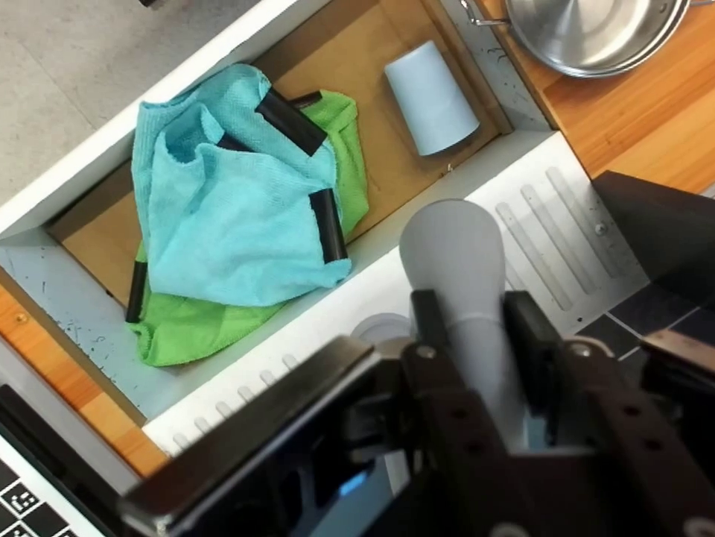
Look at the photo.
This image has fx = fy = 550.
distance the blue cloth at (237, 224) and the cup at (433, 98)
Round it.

16 centimeters

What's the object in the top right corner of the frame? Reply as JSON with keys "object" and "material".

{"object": "pot", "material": "metal"}

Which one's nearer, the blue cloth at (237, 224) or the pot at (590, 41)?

the pot

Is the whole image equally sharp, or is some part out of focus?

Gripper in the foreground is blurry

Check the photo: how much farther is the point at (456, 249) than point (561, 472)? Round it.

9 centimeters

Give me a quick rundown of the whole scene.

A wrist or hand-held camera looks down past a dark gripper holding a grey, rounded object over an open white drawer. Inside the drawer are a blue and a green cloth with black strips on them, plus a light blue-grey cup lying on its side. Around it are wooden surfaces, a metal pot, a grey floor and part of a black-and-white marker board.

